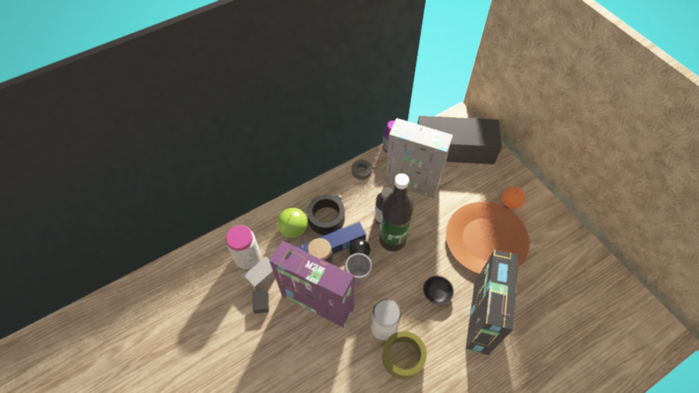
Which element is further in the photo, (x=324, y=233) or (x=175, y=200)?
(x=175, y=200)

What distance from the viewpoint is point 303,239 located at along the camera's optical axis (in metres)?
1.361

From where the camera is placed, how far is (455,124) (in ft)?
4.776

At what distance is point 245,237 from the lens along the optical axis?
122.3 cm

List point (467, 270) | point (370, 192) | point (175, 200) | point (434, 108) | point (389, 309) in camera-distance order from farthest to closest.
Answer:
point (434, 108) > point (175, 200) > point (370, 192) > point (467, 270) > point (389, 309)

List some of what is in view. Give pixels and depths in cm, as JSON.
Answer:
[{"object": "ball", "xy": [360, 247], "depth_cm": 128.6}, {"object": "box", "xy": [493, 302], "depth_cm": 104.3}, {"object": "block", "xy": [260, 302], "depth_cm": 124.0}]

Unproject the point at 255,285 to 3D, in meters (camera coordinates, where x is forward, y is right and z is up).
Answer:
(1.251, -0.239, -0.227)

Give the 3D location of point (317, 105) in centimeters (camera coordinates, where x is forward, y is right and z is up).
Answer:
(164.5, -10.6, 30.4)

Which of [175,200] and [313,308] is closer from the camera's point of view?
[313,308]

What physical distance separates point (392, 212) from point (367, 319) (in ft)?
0.938

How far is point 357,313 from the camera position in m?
1.252

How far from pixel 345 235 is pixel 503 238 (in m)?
0.435

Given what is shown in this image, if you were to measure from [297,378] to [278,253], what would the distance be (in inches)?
12.57

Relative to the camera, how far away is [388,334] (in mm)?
1164

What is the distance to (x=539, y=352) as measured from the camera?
1.198 meters

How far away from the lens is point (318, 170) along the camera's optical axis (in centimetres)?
195.2

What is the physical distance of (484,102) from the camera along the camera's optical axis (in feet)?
5.054

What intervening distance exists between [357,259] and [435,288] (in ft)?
0.713
